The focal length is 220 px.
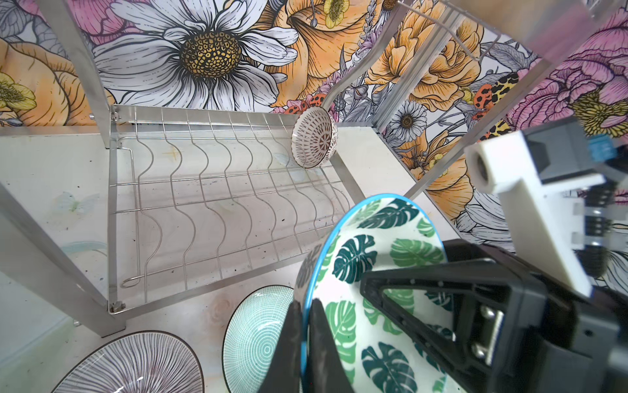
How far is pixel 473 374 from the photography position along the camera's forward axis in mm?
120

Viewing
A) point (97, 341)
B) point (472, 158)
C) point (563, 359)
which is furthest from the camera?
point (97, 341)

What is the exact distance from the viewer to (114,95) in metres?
0.373

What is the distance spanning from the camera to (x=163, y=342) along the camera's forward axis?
21.4 centimetres

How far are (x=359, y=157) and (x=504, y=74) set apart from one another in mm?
372

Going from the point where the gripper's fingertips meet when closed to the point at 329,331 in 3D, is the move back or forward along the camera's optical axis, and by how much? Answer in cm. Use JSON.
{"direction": "back", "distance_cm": 1.8}

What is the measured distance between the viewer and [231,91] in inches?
18.23

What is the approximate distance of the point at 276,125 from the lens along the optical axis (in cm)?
48.1

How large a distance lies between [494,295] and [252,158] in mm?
401

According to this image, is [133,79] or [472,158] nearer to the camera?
[472,158]

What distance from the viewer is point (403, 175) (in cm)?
63.2

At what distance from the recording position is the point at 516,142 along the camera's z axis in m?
0.124

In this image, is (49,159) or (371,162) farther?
(371,162)

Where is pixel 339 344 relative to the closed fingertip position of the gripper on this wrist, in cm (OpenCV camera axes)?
(2.2, 4.4, 5.1)

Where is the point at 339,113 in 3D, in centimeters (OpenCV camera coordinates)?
(10.3, -22.2, 68.7)

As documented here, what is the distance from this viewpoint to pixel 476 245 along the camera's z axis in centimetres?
15.5

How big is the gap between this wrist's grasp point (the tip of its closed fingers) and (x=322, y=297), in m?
0.052

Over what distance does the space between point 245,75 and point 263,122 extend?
0.310 feet

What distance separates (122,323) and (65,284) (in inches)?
5.06

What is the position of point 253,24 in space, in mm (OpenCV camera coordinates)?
(-92, -272, 389)

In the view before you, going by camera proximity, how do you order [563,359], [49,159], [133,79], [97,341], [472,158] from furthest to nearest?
[133,79], [49,159], [97,341], [472,158], [563,359]

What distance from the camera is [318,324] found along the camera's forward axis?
7.7 centimetres

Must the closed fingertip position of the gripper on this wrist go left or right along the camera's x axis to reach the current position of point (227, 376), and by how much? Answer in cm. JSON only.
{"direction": "left", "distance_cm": 7.4}

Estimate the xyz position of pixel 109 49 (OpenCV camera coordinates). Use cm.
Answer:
(-29.1, -19.3, 32.6)

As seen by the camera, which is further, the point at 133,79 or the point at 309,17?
the point at 309,17

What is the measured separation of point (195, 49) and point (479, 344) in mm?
486

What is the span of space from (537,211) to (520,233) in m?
0.022
